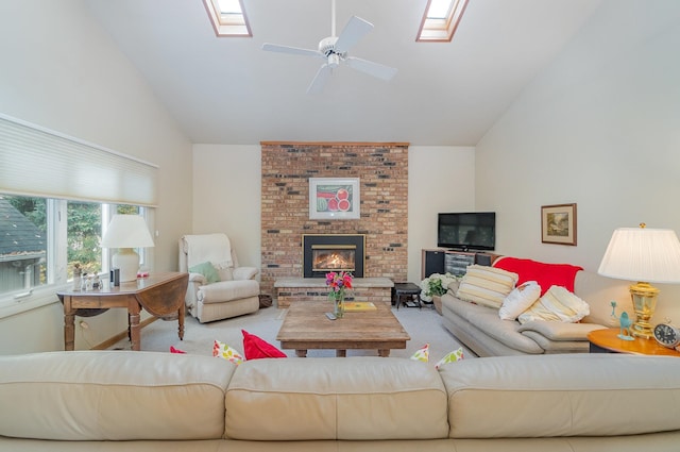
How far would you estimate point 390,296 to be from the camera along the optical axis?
4.45 m

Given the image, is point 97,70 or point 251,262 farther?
point 251,262

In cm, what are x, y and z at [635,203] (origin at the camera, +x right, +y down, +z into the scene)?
(227, -17, 235)

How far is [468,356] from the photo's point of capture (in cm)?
285

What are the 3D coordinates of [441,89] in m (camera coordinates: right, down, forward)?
(1.26, -1.69, 3.80)

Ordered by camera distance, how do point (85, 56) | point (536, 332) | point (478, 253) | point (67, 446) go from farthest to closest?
point (478, 253), point (85, 56), point (536, 332), point (67, 446)

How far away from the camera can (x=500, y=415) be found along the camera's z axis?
781 mm

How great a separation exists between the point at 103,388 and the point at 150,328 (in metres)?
3.27

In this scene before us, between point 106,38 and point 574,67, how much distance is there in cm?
452

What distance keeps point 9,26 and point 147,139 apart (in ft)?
5.28

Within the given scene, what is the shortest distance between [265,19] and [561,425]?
3.55 metres

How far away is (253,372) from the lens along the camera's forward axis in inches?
32.8

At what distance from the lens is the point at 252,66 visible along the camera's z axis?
345 centimetres

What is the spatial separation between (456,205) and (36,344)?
516 cm

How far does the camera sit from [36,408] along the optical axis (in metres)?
0.78

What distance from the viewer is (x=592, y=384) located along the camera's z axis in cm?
79

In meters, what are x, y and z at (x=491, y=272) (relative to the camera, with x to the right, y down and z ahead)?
(1.53, 0.47, 3.10)

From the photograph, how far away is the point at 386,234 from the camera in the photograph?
16.1ft

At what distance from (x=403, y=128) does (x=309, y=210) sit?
6.18ft

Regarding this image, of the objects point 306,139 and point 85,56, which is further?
point 306,139

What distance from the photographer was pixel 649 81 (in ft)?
7.34

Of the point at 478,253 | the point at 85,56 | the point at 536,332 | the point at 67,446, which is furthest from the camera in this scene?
the point at 478,253
